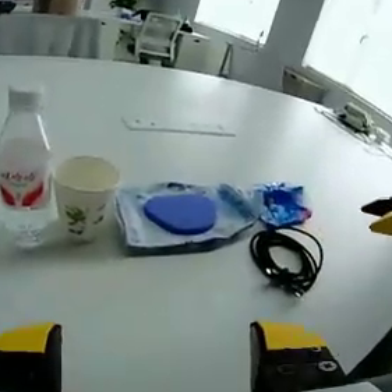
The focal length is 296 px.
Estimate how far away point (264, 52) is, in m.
3.098
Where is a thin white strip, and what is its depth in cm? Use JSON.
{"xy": [177, 123], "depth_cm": 68.7}
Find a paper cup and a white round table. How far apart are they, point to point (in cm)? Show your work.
Paper cup: pixel (84, 196), depth ~ 28.6 cm
White round table: pixel (120, 327), depth ~ 26.2 cm
Difference in the image plane ~ 13.1 cm
Depth difference = 28.6 - 26.2 = 2.4 cm
Straight-line distance = sqrt(difference in the image plane**2 + depth difference**2) = sqrt(13.1**2 + 2.4**2) = 13.3 cm
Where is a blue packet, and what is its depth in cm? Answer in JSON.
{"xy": [279, 200], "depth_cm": 48.8}
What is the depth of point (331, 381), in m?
0.061
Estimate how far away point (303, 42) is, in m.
2.584
